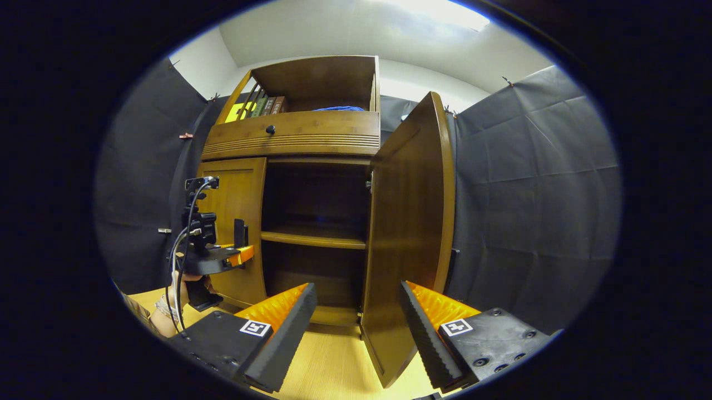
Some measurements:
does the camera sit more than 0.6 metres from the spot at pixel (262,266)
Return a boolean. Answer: False
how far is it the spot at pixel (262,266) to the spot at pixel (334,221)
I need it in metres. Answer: 0.43 metres.
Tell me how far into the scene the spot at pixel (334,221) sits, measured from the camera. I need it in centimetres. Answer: 79 centimetres.
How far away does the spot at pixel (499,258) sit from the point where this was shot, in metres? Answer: 0.64 metres.
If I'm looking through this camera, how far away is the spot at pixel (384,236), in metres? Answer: 0.28 metres.
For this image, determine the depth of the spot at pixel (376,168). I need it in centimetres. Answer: 37 centimetres.
